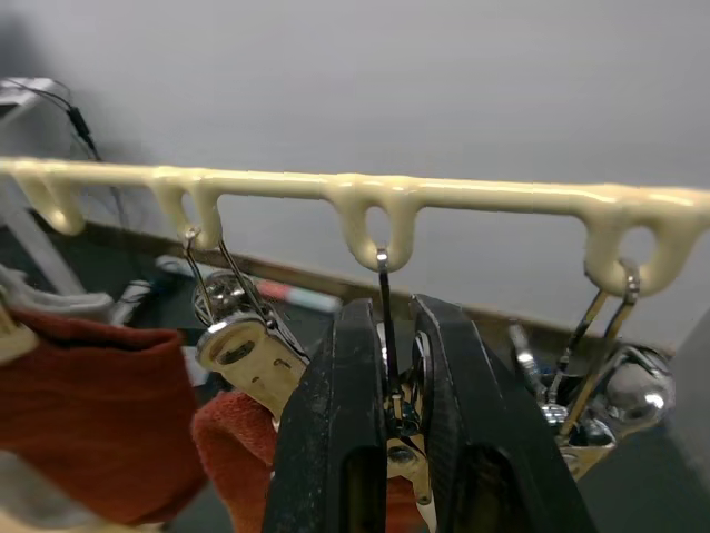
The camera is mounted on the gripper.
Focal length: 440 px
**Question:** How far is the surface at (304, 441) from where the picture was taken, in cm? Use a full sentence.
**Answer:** The surface at (304, 441) appears at a camera distance of 6.1 centimeters.

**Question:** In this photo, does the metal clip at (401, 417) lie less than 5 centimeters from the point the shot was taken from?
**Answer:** no

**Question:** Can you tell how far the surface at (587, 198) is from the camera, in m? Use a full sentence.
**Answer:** The range from the camera to the surface at (587, 198) is 0.081 meters.

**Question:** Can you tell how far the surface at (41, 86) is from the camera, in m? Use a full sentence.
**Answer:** The range from the camera to the surface at (41, 86) is 0.862 meters.

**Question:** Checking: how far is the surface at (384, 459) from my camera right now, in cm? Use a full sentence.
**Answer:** The depth of the surface at (384, 459) is 6.0 centimeters.

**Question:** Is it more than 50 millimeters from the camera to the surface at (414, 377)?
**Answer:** yes

